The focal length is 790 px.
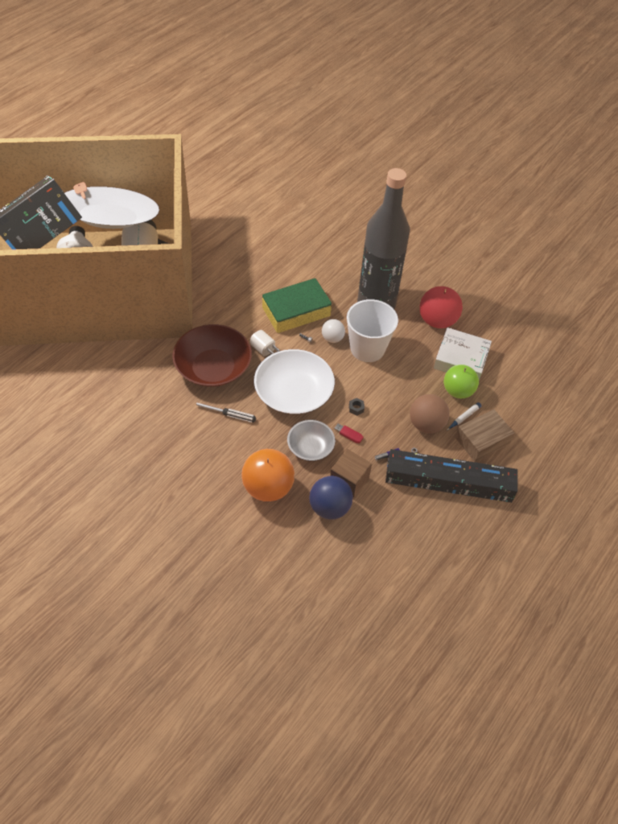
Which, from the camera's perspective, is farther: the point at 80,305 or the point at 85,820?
the point at 80,305

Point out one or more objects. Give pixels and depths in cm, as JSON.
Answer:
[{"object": "nut", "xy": [356, 402], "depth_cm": 137.9}]

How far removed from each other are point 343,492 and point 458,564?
210mm

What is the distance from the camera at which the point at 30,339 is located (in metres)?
1.42

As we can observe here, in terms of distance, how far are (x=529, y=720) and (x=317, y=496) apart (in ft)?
1.43

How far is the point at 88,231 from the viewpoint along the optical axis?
1.60 meters

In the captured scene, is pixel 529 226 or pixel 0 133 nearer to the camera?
pixel 529 226

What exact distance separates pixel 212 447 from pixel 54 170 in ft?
2.03

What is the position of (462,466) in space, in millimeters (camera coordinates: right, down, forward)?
(248, 88, 1277)

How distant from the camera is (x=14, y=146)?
142.6 centimetres

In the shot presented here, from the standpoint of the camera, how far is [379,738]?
3.510 ft

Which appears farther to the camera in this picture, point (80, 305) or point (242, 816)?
point (80, 305)

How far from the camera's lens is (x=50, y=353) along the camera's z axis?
1425 millimetres

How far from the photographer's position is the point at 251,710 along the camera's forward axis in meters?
1.08

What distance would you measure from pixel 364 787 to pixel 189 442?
0.59m

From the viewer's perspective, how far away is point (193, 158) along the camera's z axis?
5.757 feet

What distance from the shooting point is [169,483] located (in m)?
1.28

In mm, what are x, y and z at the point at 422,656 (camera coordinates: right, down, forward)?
(164, 351, 1136)
